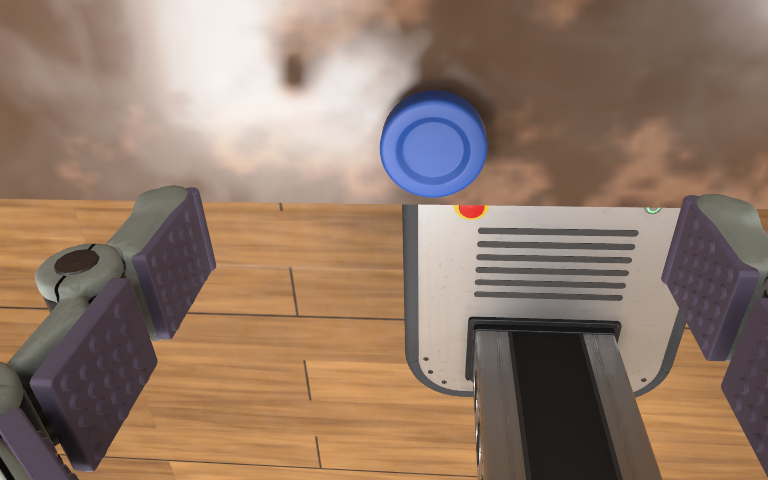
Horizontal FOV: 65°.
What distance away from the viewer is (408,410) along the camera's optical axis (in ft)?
4.594

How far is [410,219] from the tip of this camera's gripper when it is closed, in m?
0.675

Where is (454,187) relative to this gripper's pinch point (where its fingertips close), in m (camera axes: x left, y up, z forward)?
(-0.011, 0.014, 0.047)

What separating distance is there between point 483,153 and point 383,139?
0.030 meters

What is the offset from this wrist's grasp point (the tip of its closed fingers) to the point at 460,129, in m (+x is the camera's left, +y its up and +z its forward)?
(-0.011, 0.030, 0.036)

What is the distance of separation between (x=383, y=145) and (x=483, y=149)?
0.030 metres

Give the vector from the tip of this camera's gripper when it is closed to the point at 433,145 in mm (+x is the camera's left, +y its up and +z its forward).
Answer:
(-4, 26, 41)

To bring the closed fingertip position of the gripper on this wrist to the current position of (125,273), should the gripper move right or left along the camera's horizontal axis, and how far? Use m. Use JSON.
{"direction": "left", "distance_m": 0.061}

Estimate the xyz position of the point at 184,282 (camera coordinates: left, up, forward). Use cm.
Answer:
(4.4, -0.9, 13.2)

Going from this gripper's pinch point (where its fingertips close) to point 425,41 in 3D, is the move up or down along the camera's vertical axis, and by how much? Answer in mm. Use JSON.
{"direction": "up", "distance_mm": 55}

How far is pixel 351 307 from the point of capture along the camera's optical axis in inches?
48.71

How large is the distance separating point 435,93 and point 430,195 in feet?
0.104

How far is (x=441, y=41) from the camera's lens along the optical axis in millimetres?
173

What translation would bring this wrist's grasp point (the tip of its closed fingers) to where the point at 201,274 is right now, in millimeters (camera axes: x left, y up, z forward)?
(54, -10, 1)

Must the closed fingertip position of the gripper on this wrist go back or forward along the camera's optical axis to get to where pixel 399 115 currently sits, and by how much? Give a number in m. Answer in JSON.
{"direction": "forward", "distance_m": 0.035}

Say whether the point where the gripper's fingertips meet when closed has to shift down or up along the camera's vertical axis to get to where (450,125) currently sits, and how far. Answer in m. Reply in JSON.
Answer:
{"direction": "up", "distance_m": 0.031}

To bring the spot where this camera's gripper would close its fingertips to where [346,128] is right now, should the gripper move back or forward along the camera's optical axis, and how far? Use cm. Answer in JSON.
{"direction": "forward", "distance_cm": 5.1}

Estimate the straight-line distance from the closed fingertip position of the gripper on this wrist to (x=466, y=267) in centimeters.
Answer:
71.8

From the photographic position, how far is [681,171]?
189 millimetres

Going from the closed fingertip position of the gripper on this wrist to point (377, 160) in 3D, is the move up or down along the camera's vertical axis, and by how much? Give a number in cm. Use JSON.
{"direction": "up", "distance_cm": 2.4}
